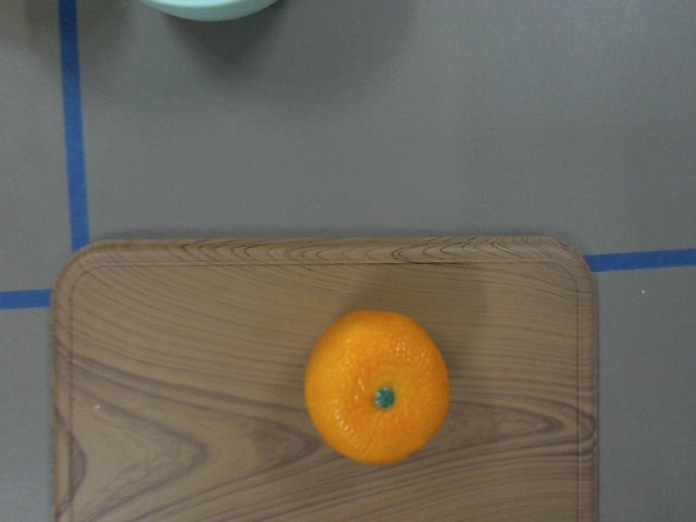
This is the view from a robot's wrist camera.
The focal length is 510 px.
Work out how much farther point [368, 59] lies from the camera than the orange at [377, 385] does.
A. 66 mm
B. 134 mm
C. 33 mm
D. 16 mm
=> A
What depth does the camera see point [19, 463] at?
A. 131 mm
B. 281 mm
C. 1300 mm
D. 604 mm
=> B
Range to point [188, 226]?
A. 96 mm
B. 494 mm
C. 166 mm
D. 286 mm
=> D
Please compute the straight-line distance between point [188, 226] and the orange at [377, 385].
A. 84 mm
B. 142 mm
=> B
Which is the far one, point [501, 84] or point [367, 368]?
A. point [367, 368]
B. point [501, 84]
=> B
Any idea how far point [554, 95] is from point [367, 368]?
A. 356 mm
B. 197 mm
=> B
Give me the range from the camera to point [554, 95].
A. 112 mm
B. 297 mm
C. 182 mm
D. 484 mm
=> B
